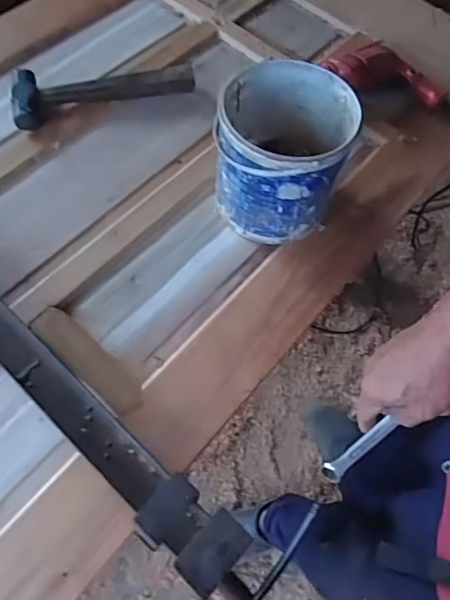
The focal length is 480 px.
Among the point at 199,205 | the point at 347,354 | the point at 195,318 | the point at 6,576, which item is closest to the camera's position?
the point at 6,576

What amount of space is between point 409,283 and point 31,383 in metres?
1.189

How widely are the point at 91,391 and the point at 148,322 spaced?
4.68 inches

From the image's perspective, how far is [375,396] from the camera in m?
0.437

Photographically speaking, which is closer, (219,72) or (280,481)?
(219,72)

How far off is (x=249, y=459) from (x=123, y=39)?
1015 millimetres

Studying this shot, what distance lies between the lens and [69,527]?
543 millimetres

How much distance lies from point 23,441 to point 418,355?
1.486 ft

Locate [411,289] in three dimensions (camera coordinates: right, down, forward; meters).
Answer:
(0.561, -0.034, 1.445)

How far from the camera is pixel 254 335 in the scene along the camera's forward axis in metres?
0.631

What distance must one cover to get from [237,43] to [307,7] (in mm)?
203

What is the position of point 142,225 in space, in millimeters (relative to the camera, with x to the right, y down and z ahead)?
(-123, -111, 706)

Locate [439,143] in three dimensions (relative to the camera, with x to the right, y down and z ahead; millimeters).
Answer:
(379, -278, 831)

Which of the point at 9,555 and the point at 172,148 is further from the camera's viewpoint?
the point at 172,148

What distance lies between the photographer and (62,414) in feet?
1.854

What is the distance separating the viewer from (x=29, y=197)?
706 mm

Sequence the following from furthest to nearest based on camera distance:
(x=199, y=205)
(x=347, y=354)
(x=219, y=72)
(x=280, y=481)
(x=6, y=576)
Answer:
(x=347, y=354)
(x=280, y=481)
(x=219, y=72)
(x=199, y=205)
(x=6, y=576)

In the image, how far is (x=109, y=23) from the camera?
0.892m

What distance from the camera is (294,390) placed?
1.326m

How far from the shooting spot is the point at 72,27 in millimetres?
1026

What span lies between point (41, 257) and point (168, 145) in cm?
27.9

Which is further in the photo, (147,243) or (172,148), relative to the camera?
(172,148)

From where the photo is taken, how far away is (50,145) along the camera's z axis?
0.766 meters
